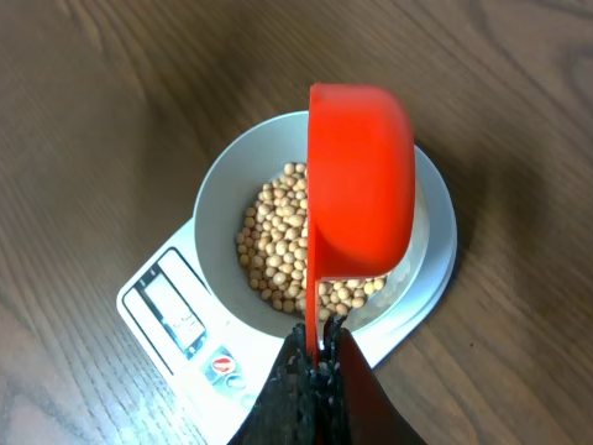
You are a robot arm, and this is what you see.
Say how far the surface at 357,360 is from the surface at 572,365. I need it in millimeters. That's roughly 231 millimeters.
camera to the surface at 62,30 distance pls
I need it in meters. Roughly 0.381 meters.
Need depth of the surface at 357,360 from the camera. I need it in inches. I'd estimate 3.0 inches.
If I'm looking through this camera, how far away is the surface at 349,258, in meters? It's about 0.098 meters away.
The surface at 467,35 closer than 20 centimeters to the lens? no
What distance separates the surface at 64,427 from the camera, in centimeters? Estimated at 28.5 centimeters.
